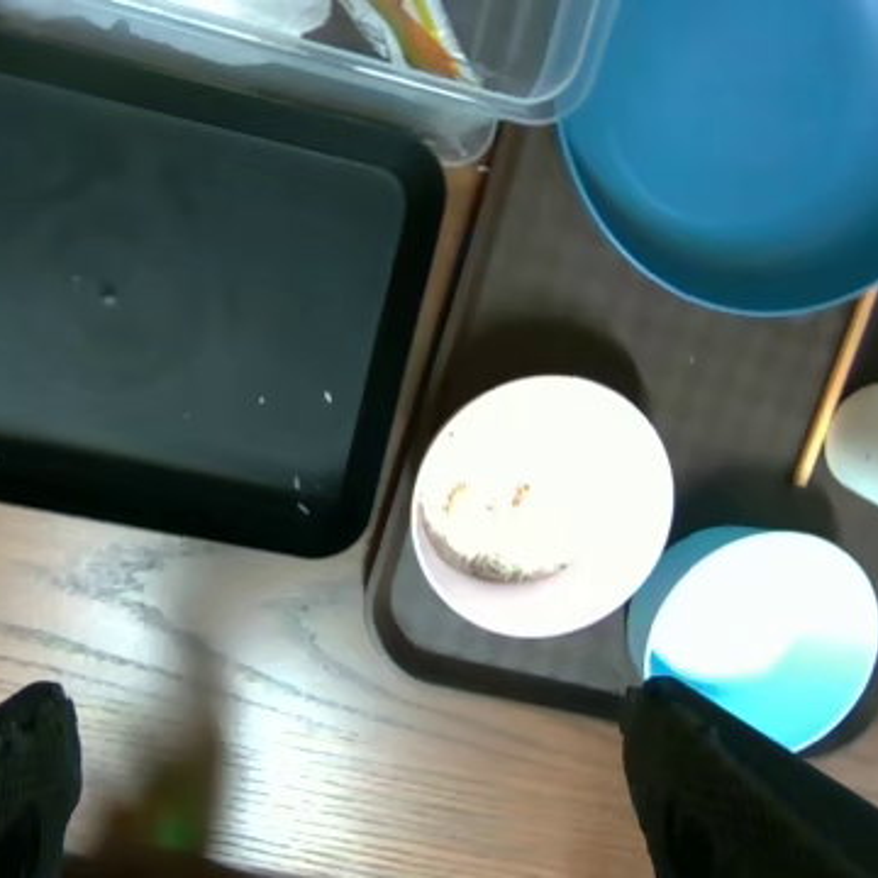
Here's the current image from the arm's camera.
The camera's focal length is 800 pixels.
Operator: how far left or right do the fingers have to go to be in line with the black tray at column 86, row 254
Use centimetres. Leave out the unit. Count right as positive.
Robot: -11.6
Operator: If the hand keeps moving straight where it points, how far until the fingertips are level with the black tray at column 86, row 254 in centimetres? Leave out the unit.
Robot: 28.6
